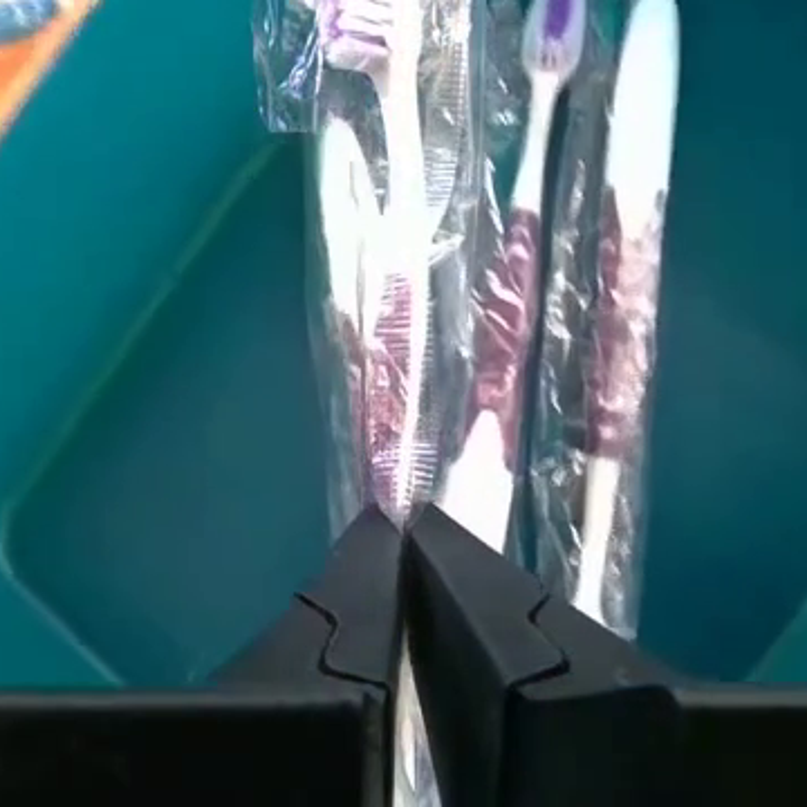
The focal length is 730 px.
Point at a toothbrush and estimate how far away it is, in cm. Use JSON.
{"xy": [646, 86], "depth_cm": 15.0}
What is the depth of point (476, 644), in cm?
6.6
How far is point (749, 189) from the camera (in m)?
0.155
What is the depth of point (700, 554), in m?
0.148
